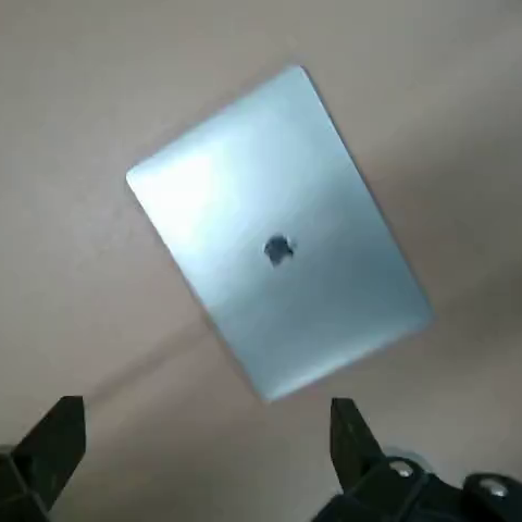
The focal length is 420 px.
Straight-line distance, gripper fingertips to the laptop at (281,235) (millimeters)? Reply in plain English.
Something like 326 millimeters.
